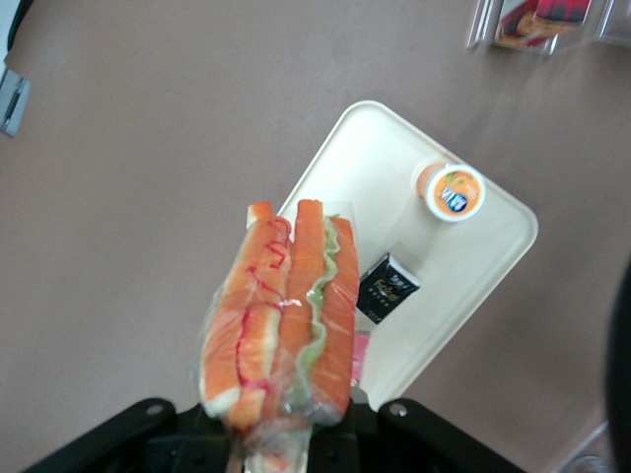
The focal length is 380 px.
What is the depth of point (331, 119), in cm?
43.5
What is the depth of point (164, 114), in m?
0.452
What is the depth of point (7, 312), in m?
0.542
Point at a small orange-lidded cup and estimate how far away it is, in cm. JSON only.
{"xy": [452, 189], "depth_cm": 35.9}
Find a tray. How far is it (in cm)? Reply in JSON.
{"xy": [373, 155], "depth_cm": 43.9}
